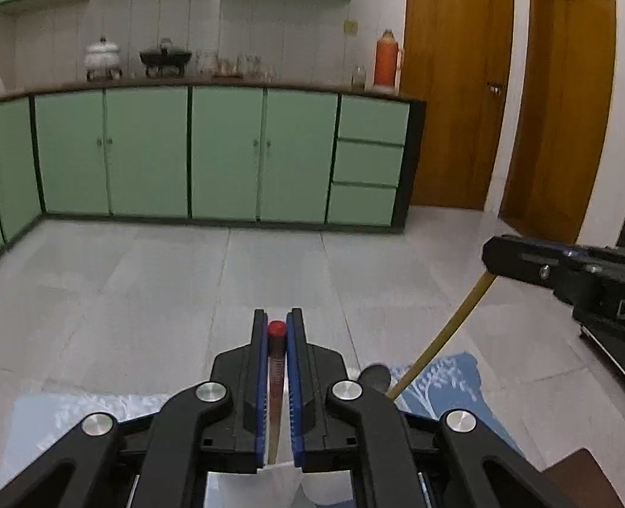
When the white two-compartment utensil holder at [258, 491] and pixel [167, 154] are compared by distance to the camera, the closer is the white two-compartment utensil holder at [258, 491].
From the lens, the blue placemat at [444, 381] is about 0.5 metres away.
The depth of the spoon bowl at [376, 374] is 0.3 metres.
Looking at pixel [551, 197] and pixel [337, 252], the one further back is pixel [551, 197].
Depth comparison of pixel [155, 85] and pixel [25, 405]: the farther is pixel [155, 85].
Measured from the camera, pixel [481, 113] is 2.4 metres away.
